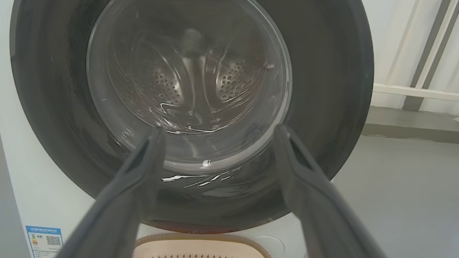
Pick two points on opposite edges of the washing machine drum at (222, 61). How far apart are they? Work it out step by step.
True size ≈ 48.5 cm
Edge pixels: (11, 61), (372, 61)
Size in the image = 372 - 11 = 361 px
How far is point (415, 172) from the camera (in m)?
1.192
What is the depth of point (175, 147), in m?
0.505
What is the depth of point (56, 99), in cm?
40.6
